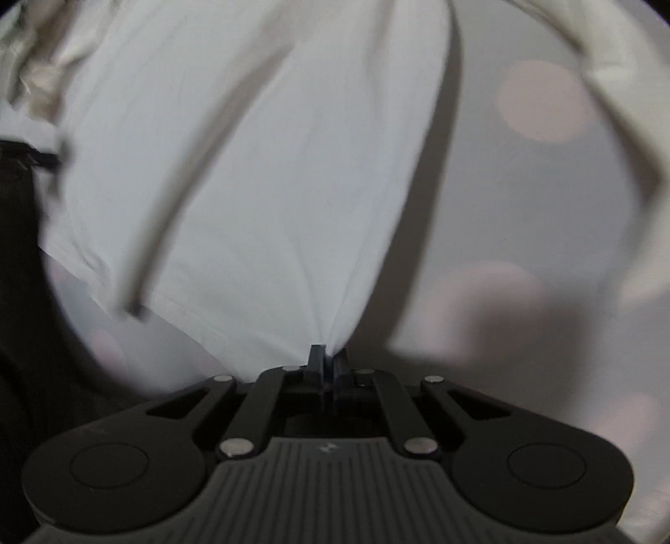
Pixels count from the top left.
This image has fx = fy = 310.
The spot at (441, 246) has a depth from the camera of 182 mm.
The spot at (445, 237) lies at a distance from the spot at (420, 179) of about 38 mm.
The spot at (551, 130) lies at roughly 151 mm from the camera.
